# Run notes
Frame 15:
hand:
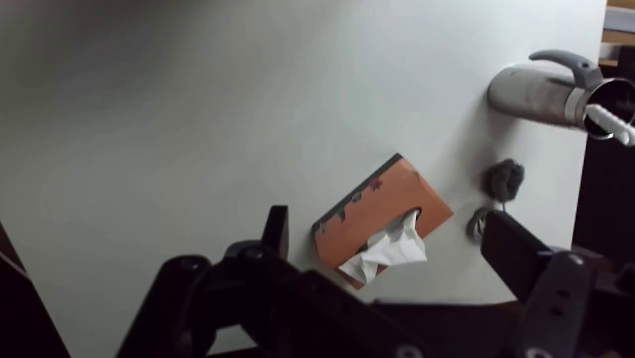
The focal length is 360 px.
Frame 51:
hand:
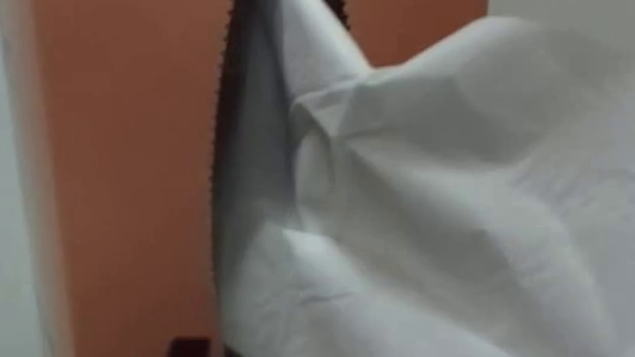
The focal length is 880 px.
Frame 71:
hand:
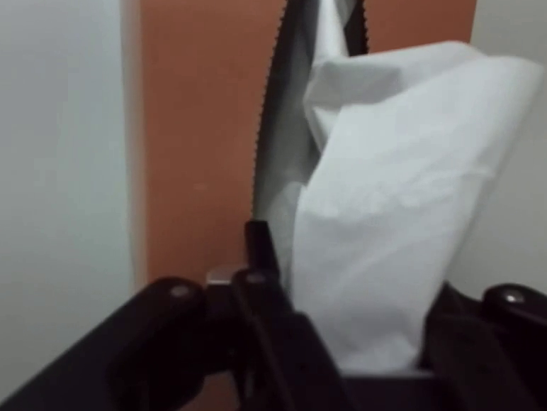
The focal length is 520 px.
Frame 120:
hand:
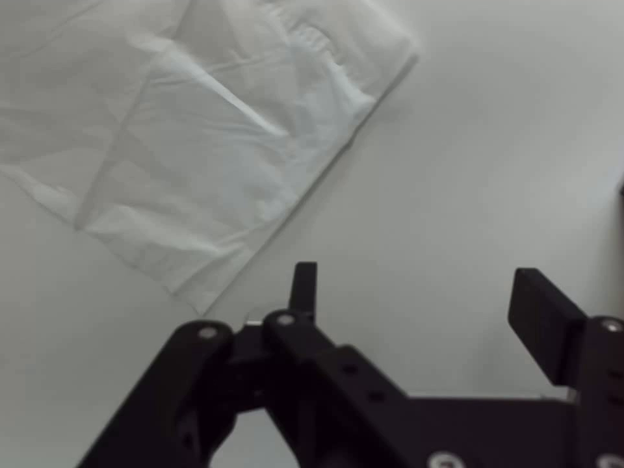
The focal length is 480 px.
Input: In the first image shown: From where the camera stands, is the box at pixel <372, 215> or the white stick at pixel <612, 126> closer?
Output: white stick
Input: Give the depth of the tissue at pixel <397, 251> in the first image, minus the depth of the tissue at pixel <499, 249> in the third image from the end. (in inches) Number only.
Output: 16.9
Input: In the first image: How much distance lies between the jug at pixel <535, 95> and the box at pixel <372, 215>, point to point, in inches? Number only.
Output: 12.2
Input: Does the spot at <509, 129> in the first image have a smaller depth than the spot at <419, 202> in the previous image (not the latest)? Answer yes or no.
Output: No.
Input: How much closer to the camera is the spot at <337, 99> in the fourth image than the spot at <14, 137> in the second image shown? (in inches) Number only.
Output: 2.5
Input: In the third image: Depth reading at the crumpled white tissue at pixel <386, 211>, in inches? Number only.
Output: 4.9
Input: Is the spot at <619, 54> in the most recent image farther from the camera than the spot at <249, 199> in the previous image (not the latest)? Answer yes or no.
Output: Yes.
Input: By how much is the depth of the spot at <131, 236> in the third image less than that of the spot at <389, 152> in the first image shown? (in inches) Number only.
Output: 17.4
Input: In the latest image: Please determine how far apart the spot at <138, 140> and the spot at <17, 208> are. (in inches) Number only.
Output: 4.0
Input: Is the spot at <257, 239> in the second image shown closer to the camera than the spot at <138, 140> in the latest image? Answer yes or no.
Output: Yes.
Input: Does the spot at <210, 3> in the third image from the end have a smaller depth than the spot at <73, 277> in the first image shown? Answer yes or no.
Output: Yes.
